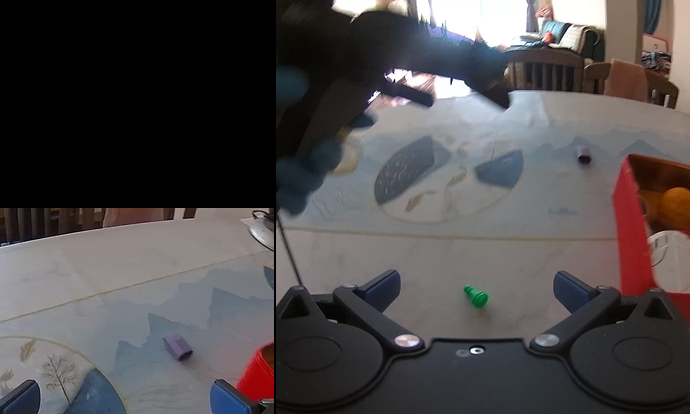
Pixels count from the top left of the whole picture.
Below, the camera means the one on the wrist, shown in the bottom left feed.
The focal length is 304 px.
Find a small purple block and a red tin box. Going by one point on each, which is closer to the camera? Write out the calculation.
Small purple block: pixel (178, 348), depth: about 34.3 cm
Red tin box: pixel (262, 382), depth: about 27.8 cm
Depths: 27.8 < 34.3
Answer: red tin box
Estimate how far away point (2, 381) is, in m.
0.295
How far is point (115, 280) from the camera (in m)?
0.449
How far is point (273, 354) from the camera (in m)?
0.320
